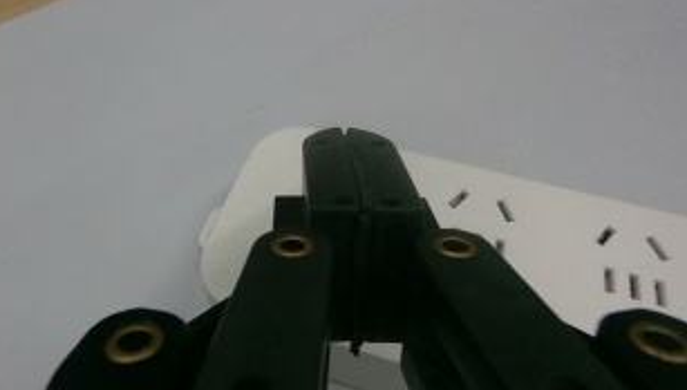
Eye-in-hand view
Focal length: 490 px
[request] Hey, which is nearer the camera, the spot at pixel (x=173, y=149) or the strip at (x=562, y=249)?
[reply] the strip at (x=562, y=249)
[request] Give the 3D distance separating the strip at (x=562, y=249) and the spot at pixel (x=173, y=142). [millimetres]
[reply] approximately 147 mm
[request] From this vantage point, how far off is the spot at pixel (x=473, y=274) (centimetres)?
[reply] approximately 7.1 cm
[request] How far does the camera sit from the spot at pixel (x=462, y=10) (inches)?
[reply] approximately 10.1 in
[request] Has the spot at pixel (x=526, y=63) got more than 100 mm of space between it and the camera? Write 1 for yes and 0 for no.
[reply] 1
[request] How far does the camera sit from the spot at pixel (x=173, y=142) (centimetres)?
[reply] approximately 19.6 cm
